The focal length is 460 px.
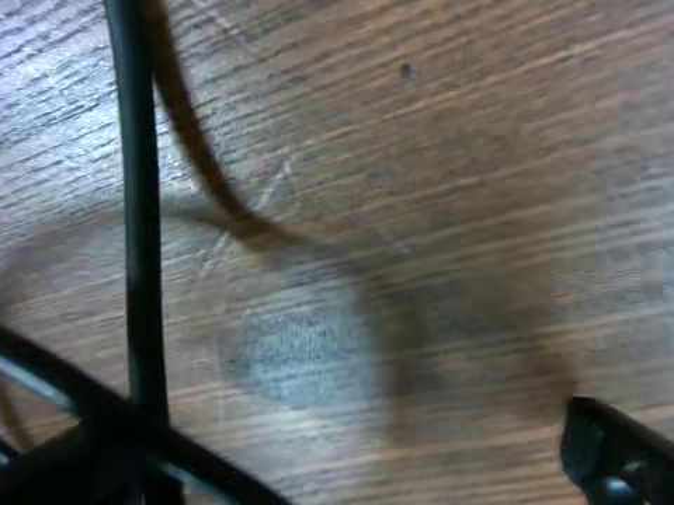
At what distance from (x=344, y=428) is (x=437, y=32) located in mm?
92

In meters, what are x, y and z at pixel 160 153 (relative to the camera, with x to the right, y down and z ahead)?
(-0.034, -0.019, 0.091)

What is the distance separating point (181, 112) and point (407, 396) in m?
0.078

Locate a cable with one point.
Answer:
[132,211]

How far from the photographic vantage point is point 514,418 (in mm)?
103

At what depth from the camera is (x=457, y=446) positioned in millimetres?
110

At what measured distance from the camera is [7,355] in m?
0.088

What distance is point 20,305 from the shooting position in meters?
0.116

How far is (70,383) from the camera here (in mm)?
83

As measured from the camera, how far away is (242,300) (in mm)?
103

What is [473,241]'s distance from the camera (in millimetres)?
86

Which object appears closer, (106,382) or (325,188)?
(325,188)

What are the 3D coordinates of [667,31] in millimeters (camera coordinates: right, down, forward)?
(51, -34, 66)

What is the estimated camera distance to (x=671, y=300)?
3.29 inches

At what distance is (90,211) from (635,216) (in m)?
0.109

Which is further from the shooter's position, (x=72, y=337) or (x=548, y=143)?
(x=72, y=337)

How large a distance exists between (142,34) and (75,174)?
3.5cm

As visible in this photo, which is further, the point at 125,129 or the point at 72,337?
the point at 72,337
